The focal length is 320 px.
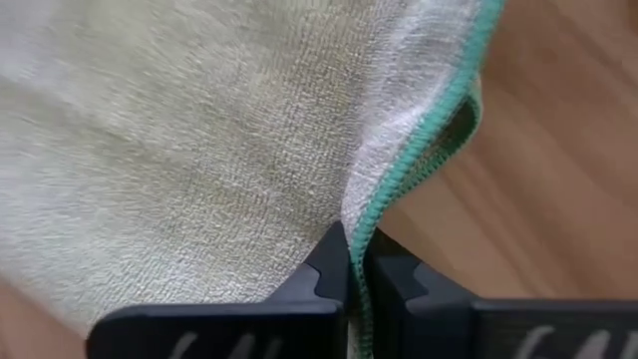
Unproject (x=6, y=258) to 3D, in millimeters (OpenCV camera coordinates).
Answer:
(-137, 34, 138)

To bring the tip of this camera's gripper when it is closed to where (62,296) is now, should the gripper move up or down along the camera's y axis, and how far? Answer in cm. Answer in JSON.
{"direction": "down", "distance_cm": 3.0}

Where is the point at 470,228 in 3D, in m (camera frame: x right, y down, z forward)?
(0.046, 0.015, 0.100)

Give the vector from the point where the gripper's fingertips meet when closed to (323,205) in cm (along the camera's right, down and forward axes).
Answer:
(-1.0, -1.0, 0.1)

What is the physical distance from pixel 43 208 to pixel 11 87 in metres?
0.055

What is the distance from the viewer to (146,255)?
0.414ft

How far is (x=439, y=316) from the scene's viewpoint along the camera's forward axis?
4.5 centimetres

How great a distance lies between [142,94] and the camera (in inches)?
4.98

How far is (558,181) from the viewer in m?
0.094

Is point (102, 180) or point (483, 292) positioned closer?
point (483, 292)

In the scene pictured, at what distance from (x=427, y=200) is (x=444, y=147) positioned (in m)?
0.018

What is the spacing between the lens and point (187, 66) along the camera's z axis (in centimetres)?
12.1

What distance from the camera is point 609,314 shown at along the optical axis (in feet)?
0.114

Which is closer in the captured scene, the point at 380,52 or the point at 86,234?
the point at 380,52

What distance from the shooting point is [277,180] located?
0.375ft

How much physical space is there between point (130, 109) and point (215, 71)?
0.040 m

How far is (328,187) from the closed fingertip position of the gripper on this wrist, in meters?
0.018

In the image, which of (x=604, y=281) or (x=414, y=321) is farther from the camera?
(x=604, y=281)

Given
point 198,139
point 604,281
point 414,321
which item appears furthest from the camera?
point 198,139

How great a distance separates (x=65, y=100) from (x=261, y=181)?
9.5 cm

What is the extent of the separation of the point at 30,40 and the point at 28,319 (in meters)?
0.122

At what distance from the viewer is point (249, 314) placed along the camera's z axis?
35 millimetres

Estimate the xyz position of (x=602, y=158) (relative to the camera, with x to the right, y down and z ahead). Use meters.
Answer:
(0.081, -0.007, 0.092)

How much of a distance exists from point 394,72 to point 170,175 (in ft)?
0.296

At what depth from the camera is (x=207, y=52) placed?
0.120 m

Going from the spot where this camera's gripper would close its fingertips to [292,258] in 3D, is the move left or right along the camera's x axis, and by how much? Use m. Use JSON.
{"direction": "left", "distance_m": 0.021}

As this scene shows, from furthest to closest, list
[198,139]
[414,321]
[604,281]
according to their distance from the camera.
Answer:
[198,139] > [604,281] > [414,321]
